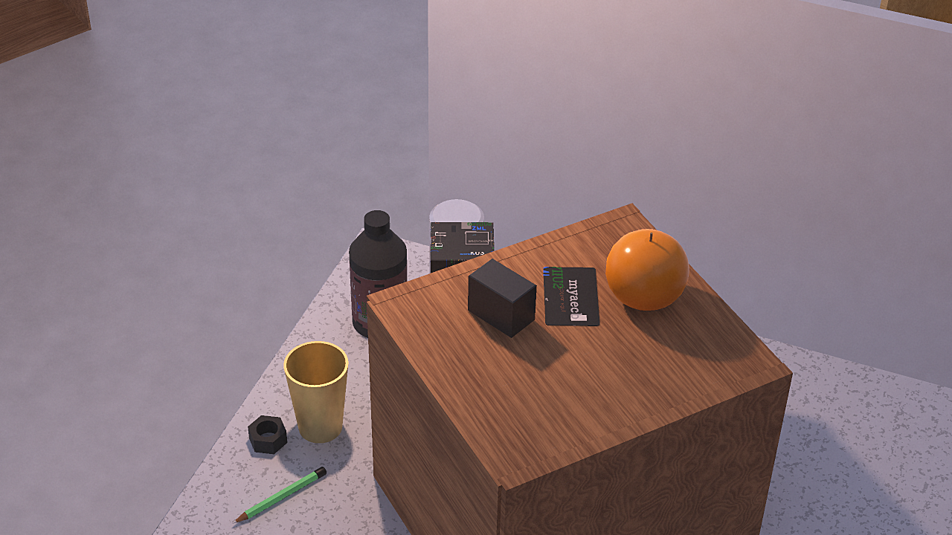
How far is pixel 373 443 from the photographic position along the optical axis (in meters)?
1.786

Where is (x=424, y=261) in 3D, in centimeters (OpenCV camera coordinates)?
(-6.6, -0.7, 209.5)

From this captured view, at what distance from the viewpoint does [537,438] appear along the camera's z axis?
1.517m

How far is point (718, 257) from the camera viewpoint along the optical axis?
2.282m

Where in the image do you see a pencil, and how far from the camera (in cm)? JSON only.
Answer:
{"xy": [282, 494], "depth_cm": 179.5}

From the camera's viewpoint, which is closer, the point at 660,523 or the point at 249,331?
the point at 660,523

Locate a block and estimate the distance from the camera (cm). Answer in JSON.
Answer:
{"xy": [501, 297], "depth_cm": 158.9}

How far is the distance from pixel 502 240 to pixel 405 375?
2.705 feet

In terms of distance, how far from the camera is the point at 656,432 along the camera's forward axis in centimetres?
153.1

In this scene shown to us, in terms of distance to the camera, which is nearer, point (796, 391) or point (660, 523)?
point (660, 523)

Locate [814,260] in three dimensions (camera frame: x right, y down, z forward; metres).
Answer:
(0.458, -0.010, 2.222)

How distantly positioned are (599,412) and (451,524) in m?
0.206

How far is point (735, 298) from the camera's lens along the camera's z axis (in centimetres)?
231.8

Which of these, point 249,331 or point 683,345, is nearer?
point 683,345

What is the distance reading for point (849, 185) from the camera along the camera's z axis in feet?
6.966

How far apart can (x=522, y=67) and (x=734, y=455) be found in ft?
2.487

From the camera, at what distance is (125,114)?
3.428 m

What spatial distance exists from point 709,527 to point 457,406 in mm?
325

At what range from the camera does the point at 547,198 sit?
7.648 ft
